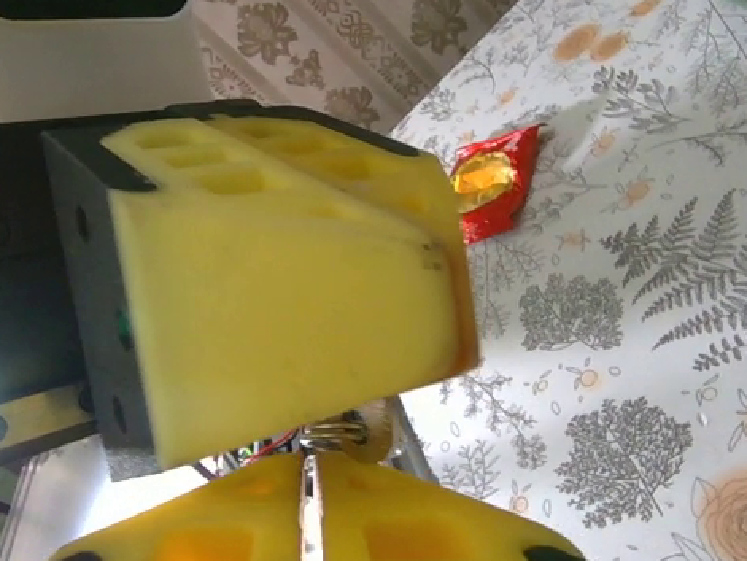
Operator: How far in the gripper's pointing direction does the red-and-yellow packet at (493, 172) lie beyond the fingertips?
(A) 14.3 inches
(B) 3.4 inches
(C) 6.9 inches
Robot: A
Operator: how far sideways is the red-and-yellow packet at (493, 172) from the tool tip
(A) 5.6 inches right
(B) 5.6 inches left
Robot: A
